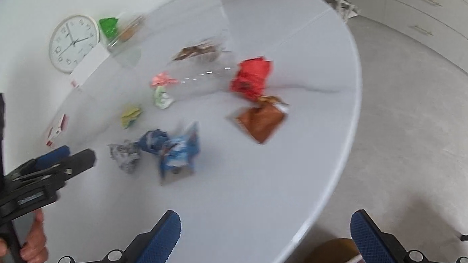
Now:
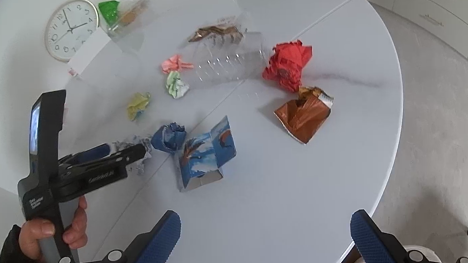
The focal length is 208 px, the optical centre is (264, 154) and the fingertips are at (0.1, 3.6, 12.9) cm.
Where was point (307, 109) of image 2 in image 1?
[264, 115]
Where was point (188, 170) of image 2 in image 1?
[165, 166]
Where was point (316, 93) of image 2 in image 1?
[272, 101]
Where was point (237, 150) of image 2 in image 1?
[201, 149]
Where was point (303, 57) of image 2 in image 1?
[264, 70]
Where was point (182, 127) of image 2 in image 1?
[164, 133]
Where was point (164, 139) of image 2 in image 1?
[150, 142]
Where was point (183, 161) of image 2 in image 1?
[162, 159]
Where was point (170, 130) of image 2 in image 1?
[155, 135]
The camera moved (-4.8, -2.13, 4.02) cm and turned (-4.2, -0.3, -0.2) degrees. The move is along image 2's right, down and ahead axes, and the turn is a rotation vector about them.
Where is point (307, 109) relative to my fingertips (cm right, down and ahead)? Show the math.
In image 1: (264, 115)
Lens distortion: small
With the camera's turn undone = (264, 115) rotated by (4.2, 0.3, 0.2) degrees = (265, 99)
Parallax in x = 265 - 307 = -42 px
Pixels from centre = 265 - 264 = 1 px
Depth = (focal length * move right - pixels from centre * move ahead) / parallax = (208 * (-4.8) - 1 * 4.02) / (-42) = (-998.4 - 4.02) / (-42) = -1002.42 / (-42) = 23.9 cm
Right of the camera ≈ 5.0 cm
Down from the camera ≈ -5.3 cm
Offset = (right, down, depth) - fingertips = (5.0, -5.3, 23.9) - (0.1, 3.6, 12.9) = (4.9, -8.9, 11.0) cm
If I closed now, would that point be between the fingertips? no
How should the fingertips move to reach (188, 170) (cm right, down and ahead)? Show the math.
In image 1: (165, 166)
Lens distortion: too large to triangulate
Depth ≈ 21.1 cm
Right of the camera ≈ -8.1 cm
Down from the camera ≈ 1.7 cm
Offset = (right, down, depth) - fingertips = (-8.1, 1.7, 21.1) - (0.1, 3.6, 12.9) = (-8.2, -1.9, 8.2) cm
If I closed now, would that point be between the fingertips? no
